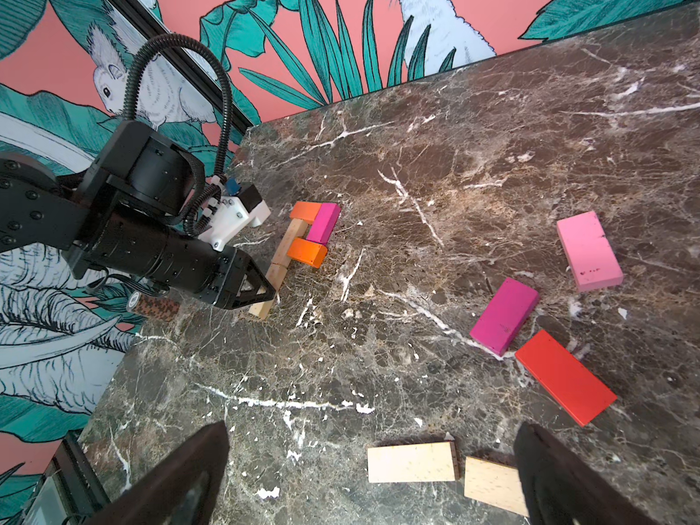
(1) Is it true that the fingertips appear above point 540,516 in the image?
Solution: Yes.
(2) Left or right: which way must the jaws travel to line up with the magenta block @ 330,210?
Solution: Going by the photo, left.
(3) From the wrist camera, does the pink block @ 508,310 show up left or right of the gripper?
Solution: For the pink block @ 508,310, it's right.
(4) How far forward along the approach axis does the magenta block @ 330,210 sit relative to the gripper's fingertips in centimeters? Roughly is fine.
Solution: Approximately 36 cm.
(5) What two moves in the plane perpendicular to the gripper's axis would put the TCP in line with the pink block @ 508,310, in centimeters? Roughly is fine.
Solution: To line the gripper up with the pink block @ 508,310 in its own frame, it should move 12 cm to the right and 5 cm down.
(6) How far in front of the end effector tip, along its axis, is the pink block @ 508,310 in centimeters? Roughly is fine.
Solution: It's 15 cm.
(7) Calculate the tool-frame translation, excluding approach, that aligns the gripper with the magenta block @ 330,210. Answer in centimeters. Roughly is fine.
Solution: It's 6 cm to the left and 3 cm down.
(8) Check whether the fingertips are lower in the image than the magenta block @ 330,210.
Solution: Yes.
